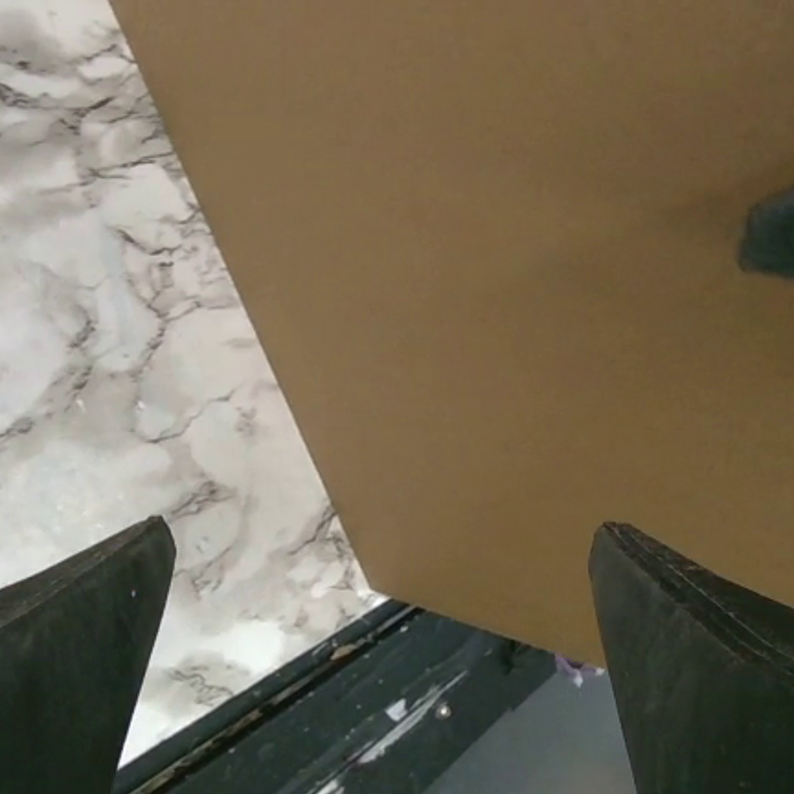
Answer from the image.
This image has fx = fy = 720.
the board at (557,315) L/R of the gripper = Right.
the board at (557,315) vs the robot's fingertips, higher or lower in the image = Higher.
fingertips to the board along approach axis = 0.102 meters.
